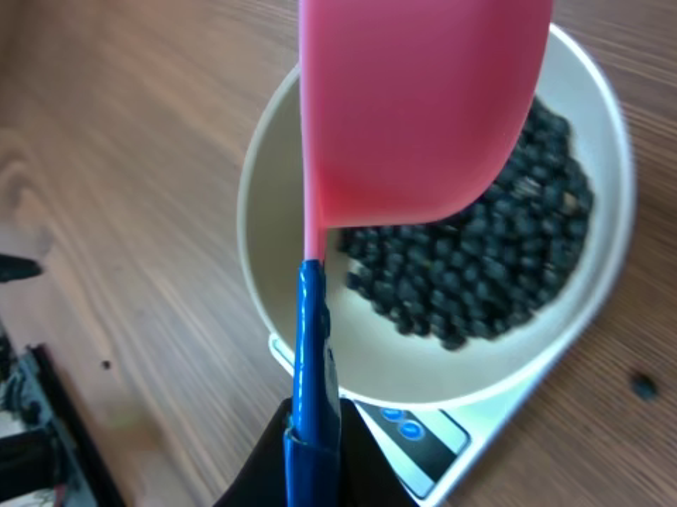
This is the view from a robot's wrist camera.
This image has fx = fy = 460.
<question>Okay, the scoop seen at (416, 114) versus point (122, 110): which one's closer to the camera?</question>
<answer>scoop seen at (416, 114)</answer>
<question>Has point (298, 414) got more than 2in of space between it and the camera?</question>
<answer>Yep</answer>
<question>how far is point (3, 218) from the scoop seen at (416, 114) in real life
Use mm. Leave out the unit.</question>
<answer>771</answer>
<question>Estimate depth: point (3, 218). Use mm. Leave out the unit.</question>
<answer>656</answer>
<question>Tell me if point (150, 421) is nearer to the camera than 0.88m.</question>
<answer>Yep</answer>
